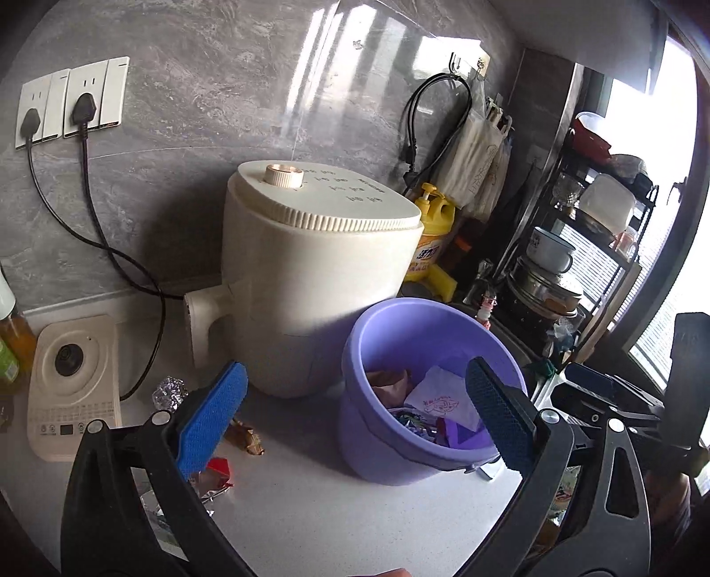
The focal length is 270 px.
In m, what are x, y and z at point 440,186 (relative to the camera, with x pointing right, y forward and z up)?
(0.186, 0.540, 0.210)

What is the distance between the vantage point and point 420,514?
0.236m

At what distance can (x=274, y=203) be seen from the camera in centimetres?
19.9

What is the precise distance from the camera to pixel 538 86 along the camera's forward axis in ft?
1.575

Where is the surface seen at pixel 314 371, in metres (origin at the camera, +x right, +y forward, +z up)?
(-0.046, 0.300, -0.099)

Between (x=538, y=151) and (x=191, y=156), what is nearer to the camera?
(x=191, y=156)

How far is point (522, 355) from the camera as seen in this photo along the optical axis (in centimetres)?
56.2

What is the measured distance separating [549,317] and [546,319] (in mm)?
12

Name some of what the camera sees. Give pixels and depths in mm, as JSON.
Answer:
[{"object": "cream appliance", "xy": [319, 275], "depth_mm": 223}, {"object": "white tissue", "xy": [439, 397], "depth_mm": 297}, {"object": "foil ball", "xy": [169, 393], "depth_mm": 243}, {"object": "brown wrapper", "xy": [246, 437], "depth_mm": 251}, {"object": "purple bucket", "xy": [426, 337], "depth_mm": 328}, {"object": "red wrapper", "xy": [219, 471], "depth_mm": 215}]

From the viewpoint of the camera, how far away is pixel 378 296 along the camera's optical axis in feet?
0.931

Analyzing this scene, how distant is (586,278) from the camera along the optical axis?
1.931 feet

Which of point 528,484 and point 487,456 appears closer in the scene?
point 528,484

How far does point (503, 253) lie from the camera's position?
665 millimetres

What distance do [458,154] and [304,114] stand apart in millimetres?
338

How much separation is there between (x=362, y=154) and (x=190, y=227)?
1.025ft

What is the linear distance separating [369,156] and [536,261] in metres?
0.504

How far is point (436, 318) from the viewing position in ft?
1.037

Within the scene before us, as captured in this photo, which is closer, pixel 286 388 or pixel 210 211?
pixel 286 388
